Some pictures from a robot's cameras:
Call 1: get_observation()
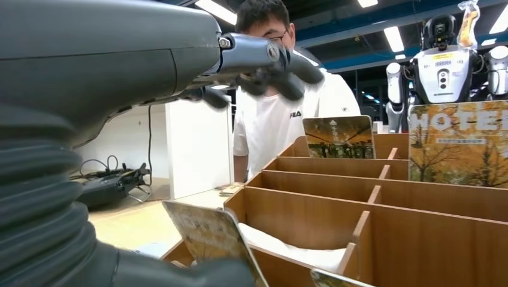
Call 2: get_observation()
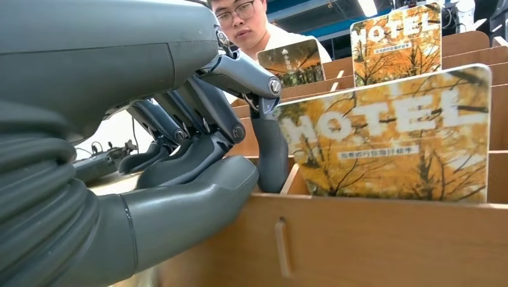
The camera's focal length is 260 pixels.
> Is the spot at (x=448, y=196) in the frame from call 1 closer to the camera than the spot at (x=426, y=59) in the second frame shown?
Yes.
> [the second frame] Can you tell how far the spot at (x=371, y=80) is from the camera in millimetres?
Approximately 190 mm.
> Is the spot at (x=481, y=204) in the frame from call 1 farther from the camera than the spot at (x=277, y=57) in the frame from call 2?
No.
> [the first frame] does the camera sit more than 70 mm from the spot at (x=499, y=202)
Yes.
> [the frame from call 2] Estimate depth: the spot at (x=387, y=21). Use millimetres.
Approximately 176 mm.
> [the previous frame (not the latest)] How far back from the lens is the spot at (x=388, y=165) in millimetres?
Approximately 182 mm.
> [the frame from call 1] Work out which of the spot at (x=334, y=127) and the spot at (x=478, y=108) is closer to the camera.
The spot at (x=478, y=108).
